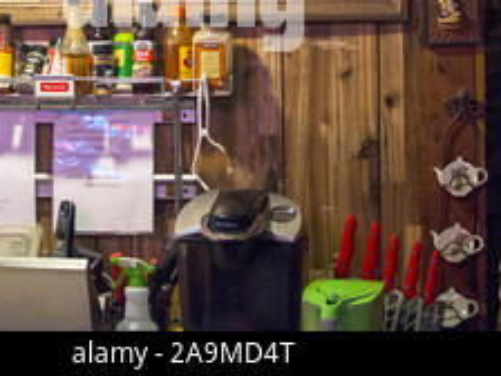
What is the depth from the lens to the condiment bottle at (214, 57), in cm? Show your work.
Edge pixels: (212, 26), (212, 90)
Actual span across the line of sight ~ 18.5 cm
Span in the image = 90 - 26 = 64 px
Focal length ~ 1140 px
Depth = focal length * actual span / span in the image = 1140 * 18.5 / 64 = 329.5 cm
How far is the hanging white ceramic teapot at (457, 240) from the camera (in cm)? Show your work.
Edge pixels: (435, 251), (481, 236)
Actual span across the line of sight ~ 14.1 cm
Span in the image = sqrt((481 - 435)**2 + (251 - 236)**2) = 48 px
Depth = focal length * actual span / span in the image = 1140 * 14.1 / 48 = 334.9 cm
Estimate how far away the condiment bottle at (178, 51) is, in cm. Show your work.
Edge pixels: (180, 2), (179, 85)
Actual span across the line of sight ~ 24.8 cm
Span in the image = sqrt((180 - 179)**2 + (85 - 2)**2) = 83 px
Depth = focal length * actual span / span in the image = 1140 * 24.8 / 83 = 340.6 cm
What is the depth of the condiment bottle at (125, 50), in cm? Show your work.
Edge pixels: (123, 0), (123, 91)
Actual span across the line of sight ~ 27.9 cm
Span in the image = 91 - 0 = 91 px
Depth = focal length * actual span / span in the image = 1140 * 27.9 / 91 = 349.5 cm
